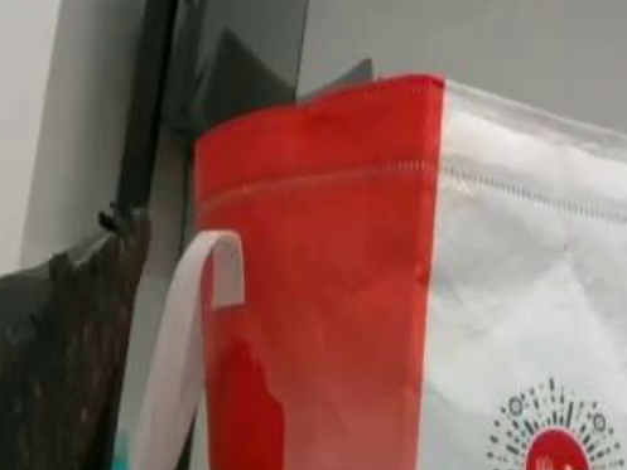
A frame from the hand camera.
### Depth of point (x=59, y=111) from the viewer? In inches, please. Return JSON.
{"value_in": 36.9}

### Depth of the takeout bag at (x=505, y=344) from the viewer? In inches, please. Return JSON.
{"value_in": 7.9}

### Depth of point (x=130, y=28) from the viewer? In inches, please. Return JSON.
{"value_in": 44.3}

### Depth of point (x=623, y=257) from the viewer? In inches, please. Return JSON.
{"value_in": 8.3}

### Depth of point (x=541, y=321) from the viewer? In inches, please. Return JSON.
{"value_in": 8.0}

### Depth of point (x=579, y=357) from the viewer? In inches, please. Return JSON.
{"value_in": 7.9}

